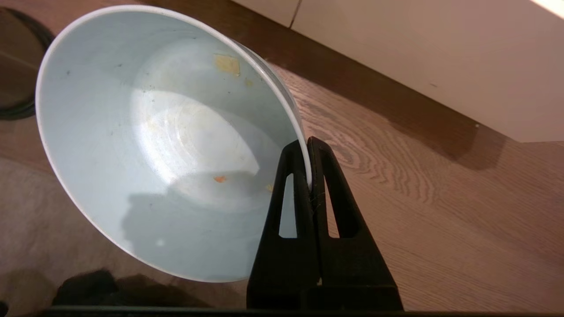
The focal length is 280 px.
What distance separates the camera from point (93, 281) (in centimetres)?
58.7

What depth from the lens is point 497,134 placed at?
74.5 cm

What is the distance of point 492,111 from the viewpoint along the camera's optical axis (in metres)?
0.537

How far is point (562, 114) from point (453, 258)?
43.9 centimetres

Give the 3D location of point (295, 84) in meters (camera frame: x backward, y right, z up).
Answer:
(-0.666, 0.032, 0.180)

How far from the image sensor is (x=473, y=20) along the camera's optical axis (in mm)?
343

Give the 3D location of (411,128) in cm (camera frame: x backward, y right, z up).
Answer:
(-71.0, 32.6, 8.3)

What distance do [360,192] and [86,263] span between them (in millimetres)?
636

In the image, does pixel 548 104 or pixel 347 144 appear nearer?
pixel 548 104

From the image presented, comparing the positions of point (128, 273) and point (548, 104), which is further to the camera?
point (128, 273)

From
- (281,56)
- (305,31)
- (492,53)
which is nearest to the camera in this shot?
(492,53)

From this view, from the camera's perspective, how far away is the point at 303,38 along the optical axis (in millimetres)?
671

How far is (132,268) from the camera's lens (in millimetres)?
618

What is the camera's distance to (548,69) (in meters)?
0.372

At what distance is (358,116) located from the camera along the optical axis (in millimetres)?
689

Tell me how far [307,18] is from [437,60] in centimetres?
22.9

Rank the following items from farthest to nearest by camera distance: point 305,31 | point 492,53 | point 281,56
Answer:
point 281,56, point 305,31, point 492,53

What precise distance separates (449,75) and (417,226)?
40.2 cm

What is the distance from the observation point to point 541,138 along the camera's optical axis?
558 millimetres

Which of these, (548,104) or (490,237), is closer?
(548,104)

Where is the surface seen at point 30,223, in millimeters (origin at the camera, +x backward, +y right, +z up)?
(-591, -530, -131)

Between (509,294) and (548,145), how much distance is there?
16.55 inches

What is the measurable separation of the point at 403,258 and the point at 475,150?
34.3cm
